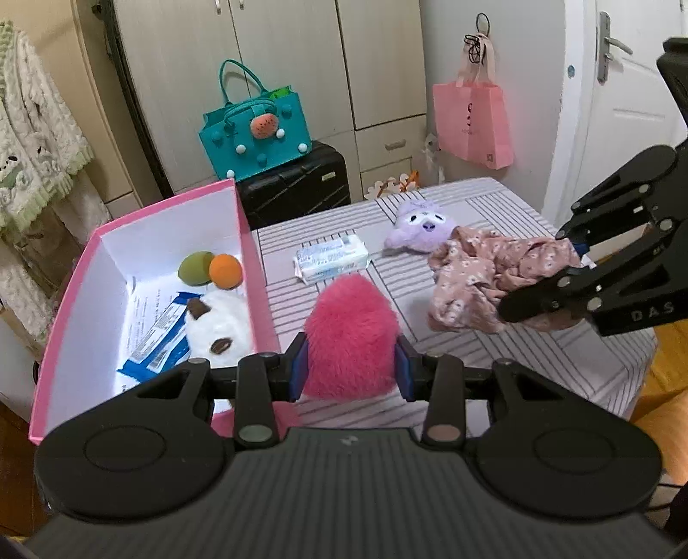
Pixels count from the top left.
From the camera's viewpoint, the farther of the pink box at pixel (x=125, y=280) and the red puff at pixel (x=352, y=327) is the pink box.
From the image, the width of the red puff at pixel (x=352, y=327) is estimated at 4 cm.
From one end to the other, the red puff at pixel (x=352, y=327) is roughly 6 cm.
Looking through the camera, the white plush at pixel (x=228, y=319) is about 24 cm away.
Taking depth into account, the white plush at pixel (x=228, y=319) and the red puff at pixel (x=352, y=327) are 14 cm apart.
